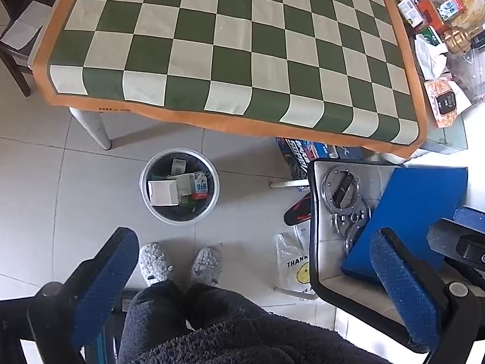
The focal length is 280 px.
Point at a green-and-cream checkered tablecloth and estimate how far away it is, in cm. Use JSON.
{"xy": [232, 19], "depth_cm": 50.3}
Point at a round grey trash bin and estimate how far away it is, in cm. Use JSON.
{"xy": [157, 210], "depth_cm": 80.4}
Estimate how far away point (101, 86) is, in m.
0.413
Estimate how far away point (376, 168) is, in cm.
91.8
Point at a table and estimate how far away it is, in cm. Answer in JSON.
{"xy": [95, 122], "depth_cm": 70.2}
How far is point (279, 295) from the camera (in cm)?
112.2
